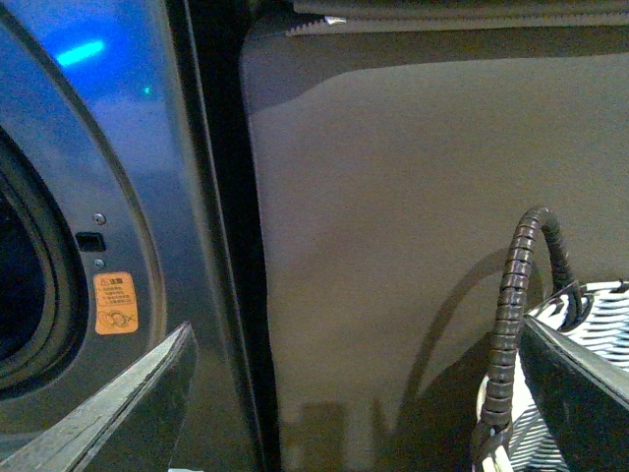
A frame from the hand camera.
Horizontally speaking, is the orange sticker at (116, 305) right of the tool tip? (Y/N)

N.

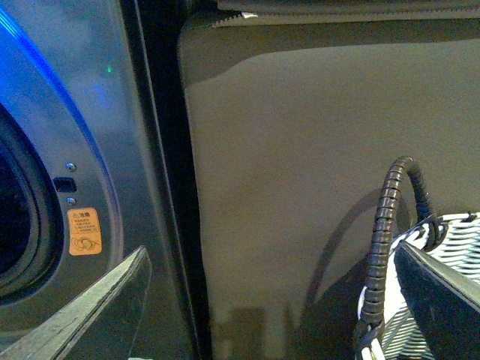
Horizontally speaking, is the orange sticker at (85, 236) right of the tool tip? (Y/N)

N.

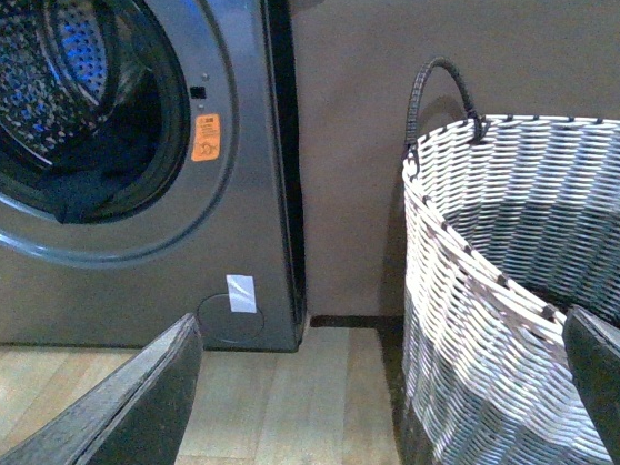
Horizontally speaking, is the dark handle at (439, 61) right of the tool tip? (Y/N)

Y.

